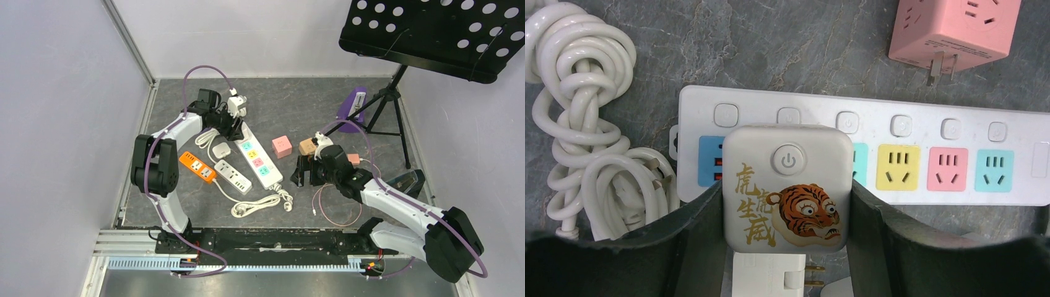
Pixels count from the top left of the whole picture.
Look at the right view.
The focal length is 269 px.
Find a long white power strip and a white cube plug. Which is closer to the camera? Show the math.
Long white power strip: at (922, 126), depth ≈ 19.9 cm
White cube plug: at (787, 185), depth ≈ 11.3 cm
Compare the depths: 11.3 < 19.9
Closer to the camera: white cube plug
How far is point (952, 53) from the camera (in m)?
0.189
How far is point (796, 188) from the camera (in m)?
0.113
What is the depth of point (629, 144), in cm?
19.7
